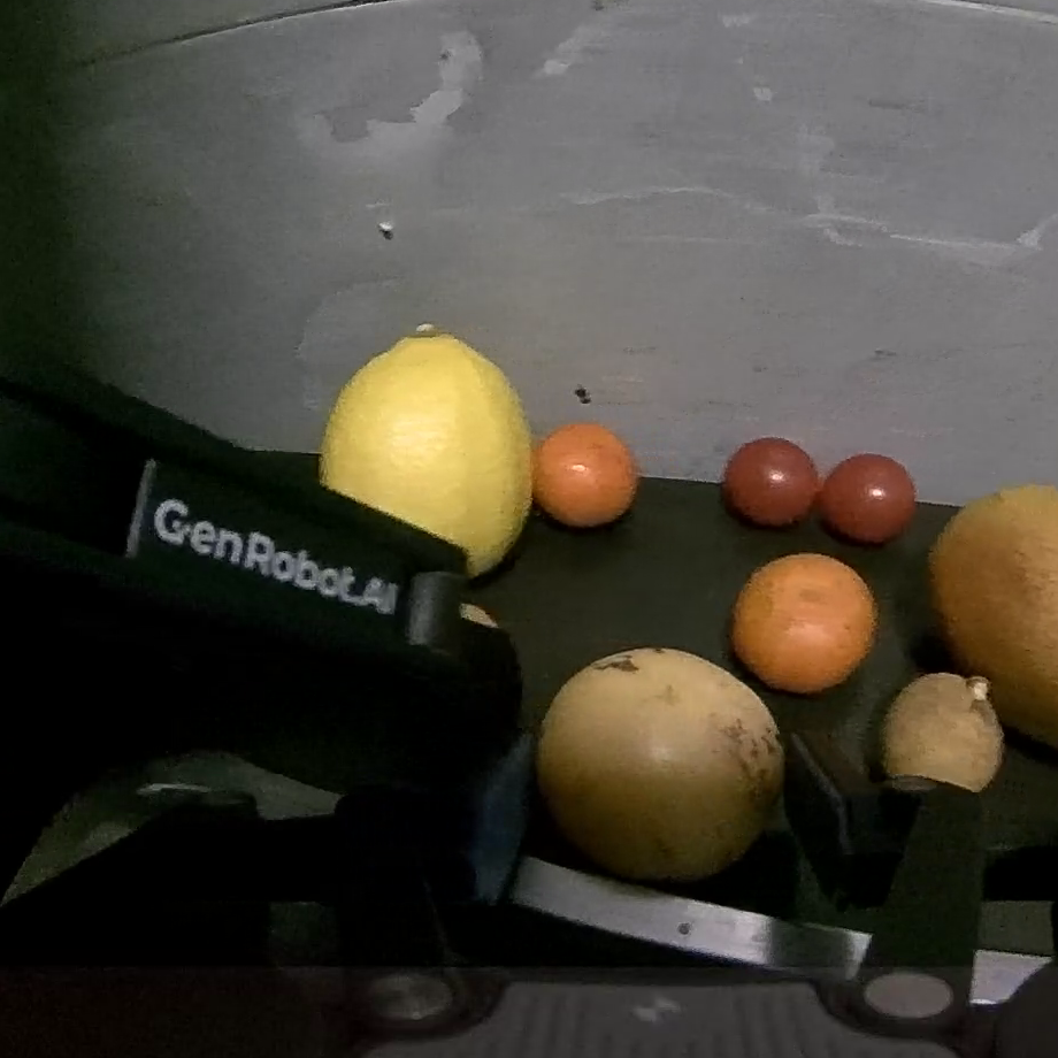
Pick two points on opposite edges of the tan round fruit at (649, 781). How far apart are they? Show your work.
Real size ≈ 4.0 cm
Opposite edges: (606, 868), (709, 662)
Size in the image = √((709 − 606)² + (868 − 662)²) = 230 px
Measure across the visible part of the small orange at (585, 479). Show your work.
Real size ≈ 2.8 cm
Opposite edges: (585, 423), (585, 527)
Size in the image = 527 − 423 = 104 px
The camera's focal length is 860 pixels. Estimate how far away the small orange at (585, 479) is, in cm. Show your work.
Depth = focal length × real size / size in the image = 860 × 2.8 / 104 = 23.2 cm
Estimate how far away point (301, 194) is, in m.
0.19
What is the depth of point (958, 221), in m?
0.17
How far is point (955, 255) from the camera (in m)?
0.18
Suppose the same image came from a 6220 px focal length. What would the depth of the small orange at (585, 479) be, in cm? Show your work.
Depth = focal length × real size / size in the image = 6220 × 2.8 / 104 = 167.5 cm
